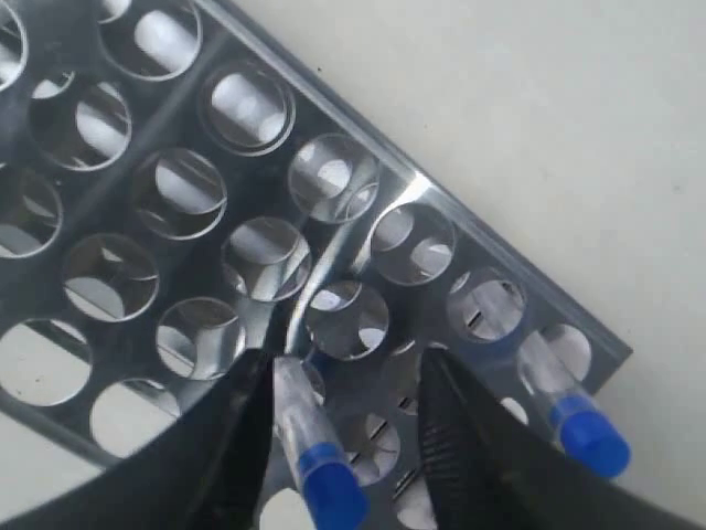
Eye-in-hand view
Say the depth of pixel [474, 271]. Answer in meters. 0.146 m.
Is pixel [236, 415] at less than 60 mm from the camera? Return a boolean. False
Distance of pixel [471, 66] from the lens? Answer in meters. 0.224 m.
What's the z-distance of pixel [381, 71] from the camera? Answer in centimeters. 21.9 cm.
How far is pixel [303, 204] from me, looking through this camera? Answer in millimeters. 137 mm.
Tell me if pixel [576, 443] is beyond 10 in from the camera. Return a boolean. False
